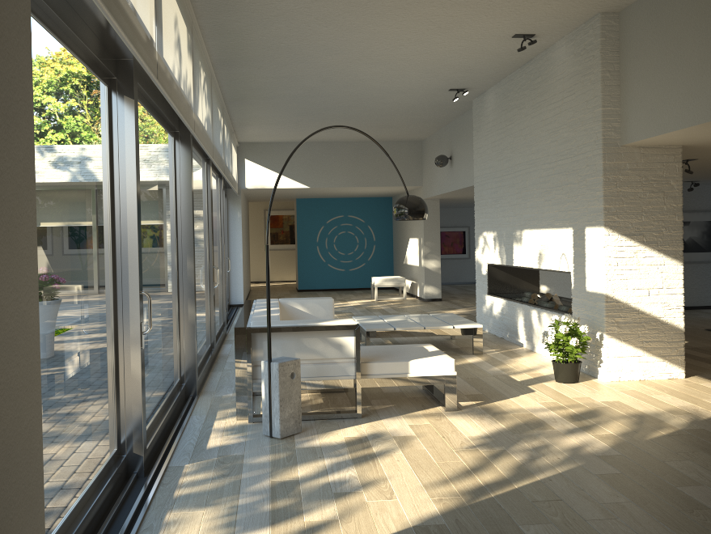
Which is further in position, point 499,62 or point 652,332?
point 499,62

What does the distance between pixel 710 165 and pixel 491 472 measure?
226 inches

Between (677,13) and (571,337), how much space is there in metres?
2.59

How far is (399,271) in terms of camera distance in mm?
16281

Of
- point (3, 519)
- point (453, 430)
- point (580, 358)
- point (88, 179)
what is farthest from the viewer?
point (580, 358)

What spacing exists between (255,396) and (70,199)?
9.92 ft

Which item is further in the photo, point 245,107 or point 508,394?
point 245,107

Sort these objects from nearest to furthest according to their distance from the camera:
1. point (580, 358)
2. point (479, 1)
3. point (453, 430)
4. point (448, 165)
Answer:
point (453, 430), point (479, 1), point (580, 358), point (448, 165)

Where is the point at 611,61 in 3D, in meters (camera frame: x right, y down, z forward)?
(2.11, -1.69, 5.94)

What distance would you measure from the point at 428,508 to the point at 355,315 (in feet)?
27.2

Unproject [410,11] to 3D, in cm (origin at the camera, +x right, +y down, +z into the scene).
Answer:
(44, -206, 575)

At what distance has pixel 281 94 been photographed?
8875 millimetres

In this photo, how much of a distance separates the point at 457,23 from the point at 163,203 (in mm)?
2977

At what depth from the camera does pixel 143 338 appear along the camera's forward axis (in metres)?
3.85

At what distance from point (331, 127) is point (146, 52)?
5.49 feet

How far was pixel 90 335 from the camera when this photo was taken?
3.26m

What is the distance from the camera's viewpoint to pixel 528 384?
235 inches

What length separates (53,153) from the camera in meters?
2.75

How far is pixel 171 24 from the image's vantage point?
441 centimetres

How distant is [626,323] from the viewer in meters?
6.04

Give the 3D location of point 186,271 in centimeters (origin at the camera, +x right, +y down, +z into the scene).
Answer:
(-134, 4, 564)

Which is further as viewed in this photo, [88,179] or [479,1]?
[479,1]

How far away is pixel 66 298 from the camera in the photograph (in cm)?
289
